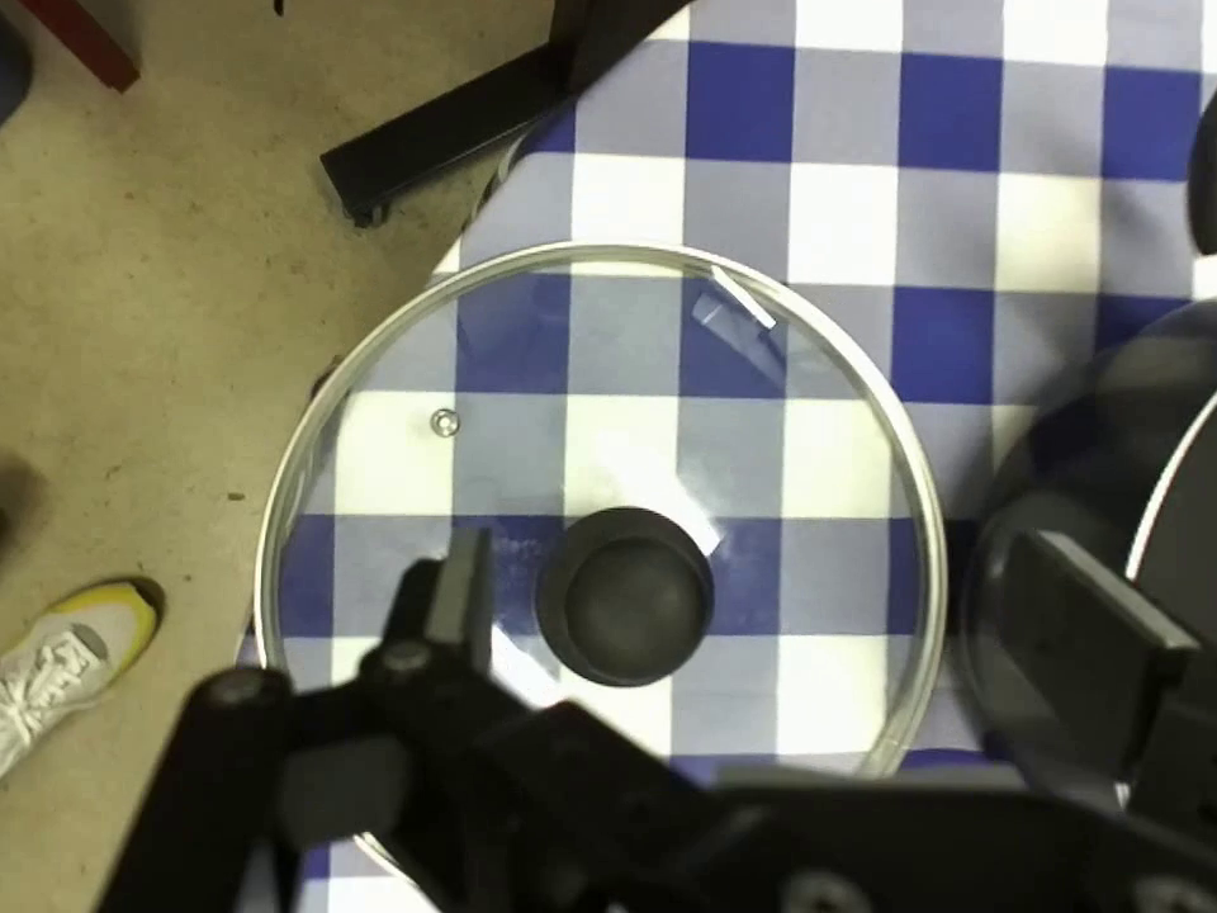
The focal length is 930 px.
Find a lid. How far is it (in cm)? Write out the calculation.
Location: (610, 403)
Edges: (299, 424), (944, 567)
Apparent size = √((944 - 299)² + (567 - 424)²) = 661 px
Physical size ≈ 23.6 cm
Depth = focal length × physical size / apparent size = 930 × 23.6 / 661 = 33.2 cm
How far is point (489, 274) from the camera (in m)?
0.333
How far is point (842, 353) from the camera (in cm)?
33.8
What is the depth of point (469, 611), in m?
0.128
